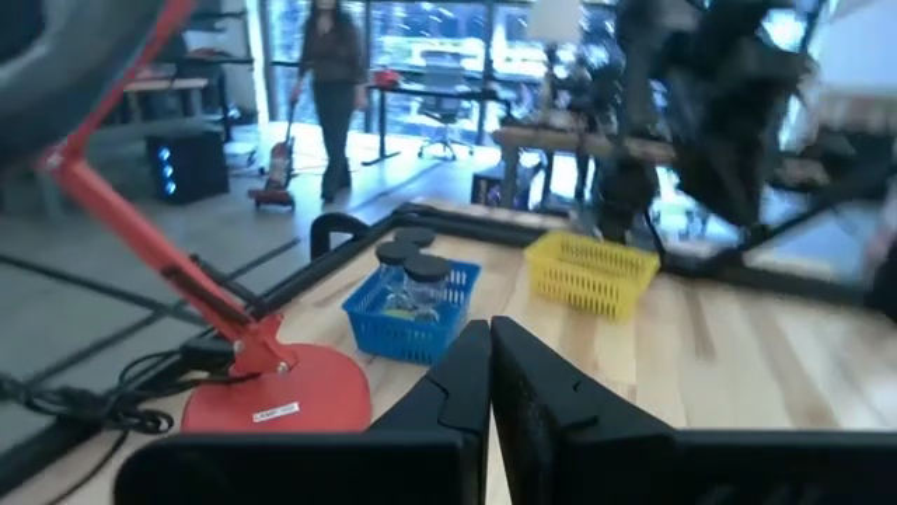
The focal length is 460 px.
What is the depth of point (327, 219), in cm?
72.0
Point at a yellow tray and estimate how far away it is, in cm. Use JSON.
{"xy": [583, 286], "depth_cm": 56.3}
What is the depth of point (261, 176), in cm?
412.6
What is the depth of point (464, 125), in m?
4.51
